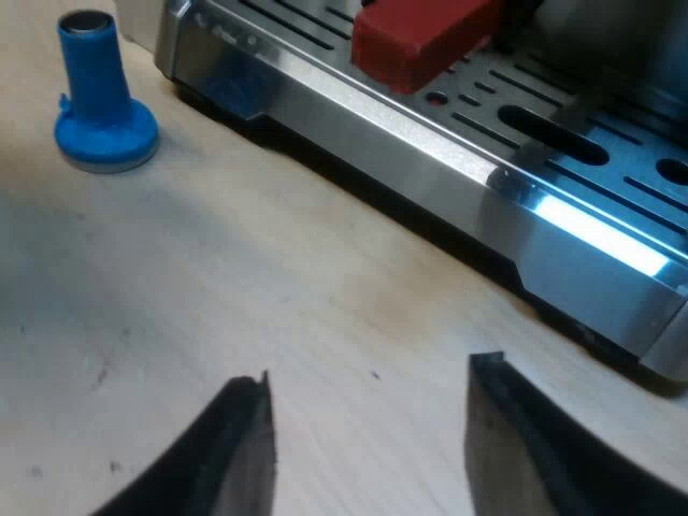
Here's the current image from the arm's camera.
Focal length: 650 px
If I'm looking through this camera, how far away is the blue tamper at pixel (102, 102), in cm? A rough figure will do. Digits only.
33

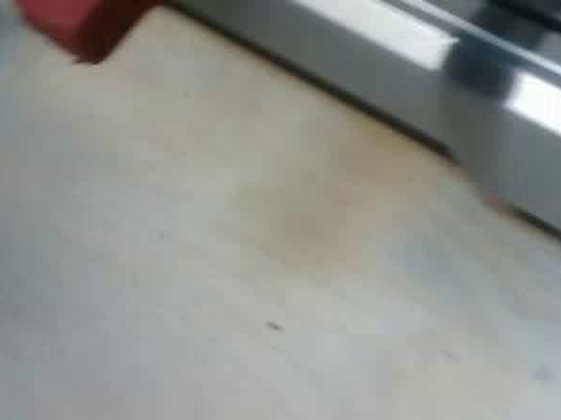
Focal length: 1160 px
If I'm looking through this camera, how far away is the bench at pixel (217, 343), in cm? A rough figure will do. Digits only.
38

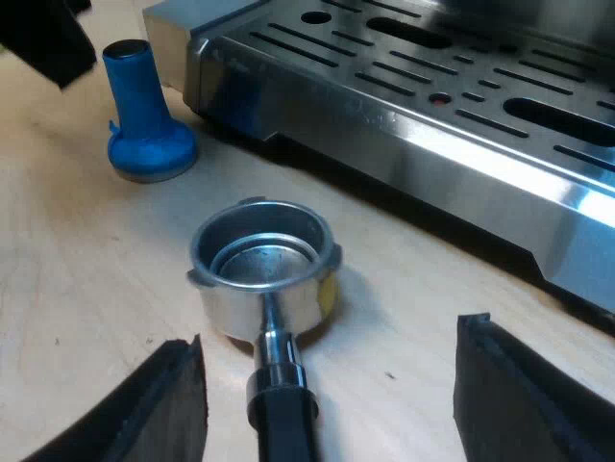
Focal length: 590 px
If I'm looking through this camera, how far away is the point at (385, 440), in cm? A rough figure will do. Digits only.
22

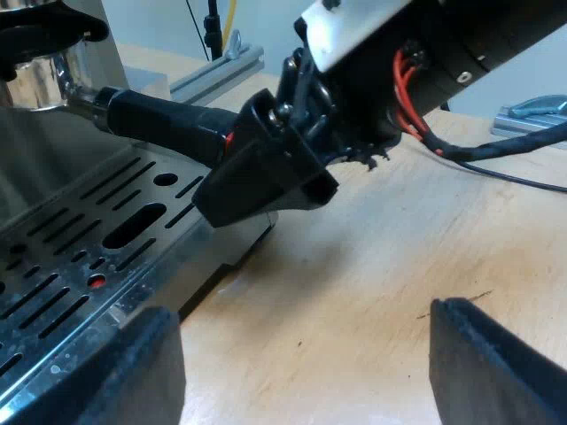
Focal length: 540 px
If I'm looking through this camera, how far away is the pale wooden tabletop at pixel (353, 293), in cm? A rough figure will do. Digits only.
40

